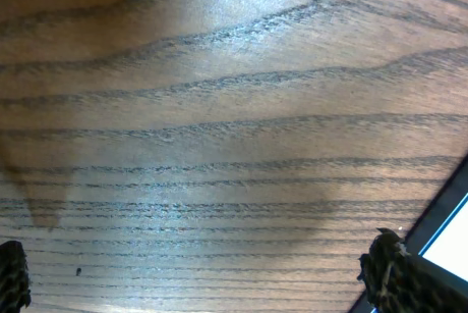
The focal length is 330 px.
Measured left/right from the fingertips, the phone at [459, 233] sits 10.4 centimeters right.
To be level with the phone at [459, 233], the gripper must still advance 2.6 centimeters.
